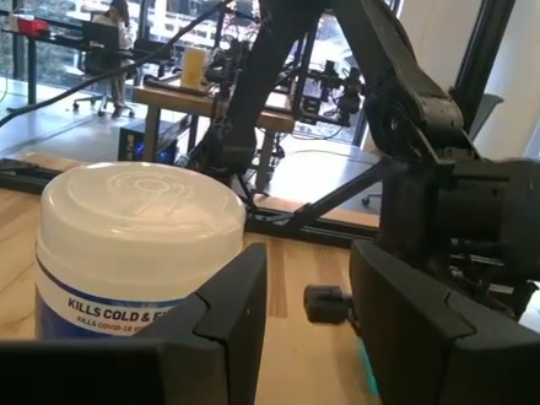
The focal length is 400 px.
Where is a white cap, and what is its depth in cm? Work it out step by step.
Position in the image: (141, 227)
Endpoints: (41, 222), (241, 240)
Size in the image = √((241 − 41)² + (240 − 222)²) = 201 px
Physical size ≈ 9.4 cm
Distance = focal length × physical size / size in the image = 400 × 9.4 / 201 = 18.7 cm
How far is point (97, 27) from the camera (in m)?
3.462
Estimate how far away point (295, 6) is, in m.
0.471
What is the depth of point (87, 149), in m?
3.220
